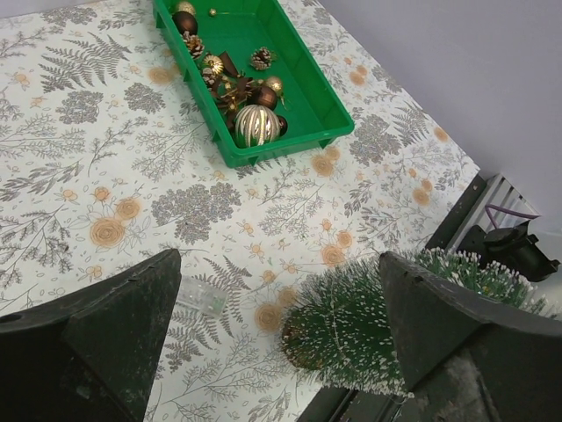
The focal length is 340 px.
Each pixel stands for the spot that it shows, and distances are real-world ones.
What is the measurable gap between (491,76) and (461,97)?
0.073 meters

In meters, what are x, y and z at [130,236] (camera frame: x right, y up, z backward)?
(-0.197, -0.028, -0.442)

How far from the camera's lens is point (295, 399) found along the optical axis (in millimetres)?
433

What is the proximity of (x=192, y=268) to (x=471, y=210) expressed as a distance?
60.6 cm

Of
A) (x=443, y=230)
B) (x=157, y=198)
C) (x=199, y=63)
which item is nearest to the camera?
(x=157, y=198)

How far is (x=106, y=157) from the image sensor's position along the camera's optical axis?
0.475 metres

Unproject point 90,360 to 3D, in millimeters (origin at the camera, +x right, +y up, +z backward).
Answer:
(-45, -34, -80)

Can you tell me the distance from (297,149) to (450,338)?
1.725 ft

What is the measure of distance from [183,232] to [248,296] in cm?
12.6

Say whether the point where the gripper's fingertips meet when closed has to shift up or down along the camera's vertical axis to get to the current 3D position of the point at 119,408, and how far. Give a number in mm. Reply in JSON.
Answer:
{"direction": "down", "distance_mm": 35}

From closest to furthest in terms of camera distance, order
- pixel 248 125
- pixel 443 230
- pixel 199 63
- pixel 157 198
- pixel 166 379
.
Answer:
pixel 166 379
pixel 157 198
pixel 248 125
pixel 199 63
pixel 443 230

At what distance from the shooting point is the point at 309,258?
0.528 metres

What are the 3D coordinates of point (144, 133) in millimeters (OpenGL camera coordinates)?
(-208, 122, -513)

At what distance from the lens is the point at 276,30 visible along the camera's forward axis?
69.1 cm

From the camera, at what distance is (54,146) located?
1.490 ft

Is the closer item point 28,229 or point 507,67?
point 28,229

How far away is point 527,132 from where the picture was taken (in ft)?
2.433

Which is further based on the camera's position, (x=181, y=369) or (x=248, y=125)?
(x=248, y=125)

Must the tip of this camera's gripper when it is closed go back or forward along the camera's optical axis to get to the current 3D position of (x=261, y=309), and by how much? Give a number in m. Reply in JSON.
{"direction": "forward", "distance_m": 0.317}

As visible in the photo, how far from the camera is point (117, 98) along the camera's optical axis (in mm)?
521

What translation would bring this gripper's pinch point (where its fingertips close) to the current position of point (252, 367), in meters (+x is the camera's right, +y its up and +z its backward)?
(-0.036, -0.173, -0.281)

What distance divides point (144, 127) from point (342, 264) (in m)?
0.372

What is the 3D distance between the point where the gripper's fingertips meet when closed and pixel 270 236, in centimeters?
37.0

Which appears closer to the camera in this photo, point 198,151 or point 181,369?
point 181,369

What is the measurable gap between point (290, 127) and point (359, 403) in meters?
0.456

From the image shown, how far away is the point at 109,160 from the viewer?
475 mm

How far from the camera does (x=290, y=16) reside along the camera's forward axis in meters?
0.781
